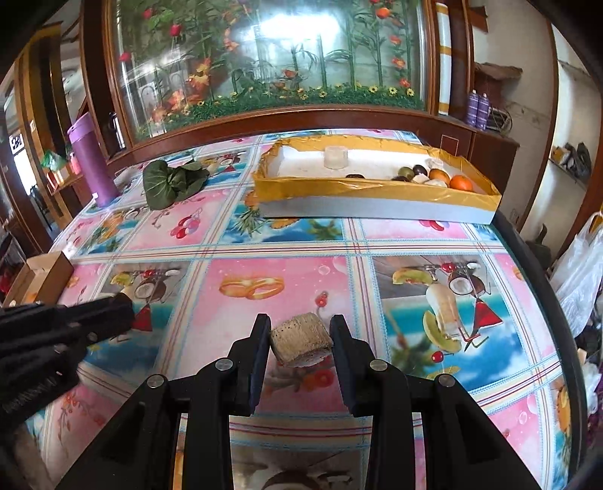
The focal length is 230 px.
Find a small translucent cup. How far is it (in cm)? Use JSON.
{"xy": [335, 156], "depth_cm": 31.9}
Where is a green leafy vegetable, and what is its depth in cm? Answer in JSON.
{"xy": [169, 183], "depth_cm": 30.7}
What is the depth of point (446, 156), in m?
0.303
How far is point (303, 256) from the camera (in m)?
0.204
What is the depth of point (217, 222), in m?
0.255
